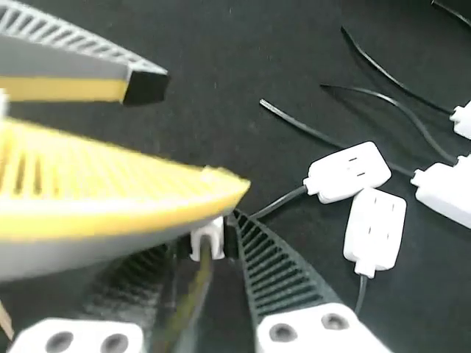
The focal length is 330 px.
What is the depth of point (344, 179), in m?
0.227
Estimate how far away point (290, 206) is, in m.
0.238
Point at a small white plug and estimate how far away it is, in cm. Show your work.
Pixel: (373, 234)
Opposite edges: (364, 274), (383, 192)
Size in the image = sqrt((383 - 364)**2 + (274 - 192)**2) = 84 px
Actual size ~ 5.6 cm
Distance = focal length * actual size / size in the image = 330 * 5.6 / 84 = 22.0 cm
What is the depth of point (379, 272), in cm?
22.0
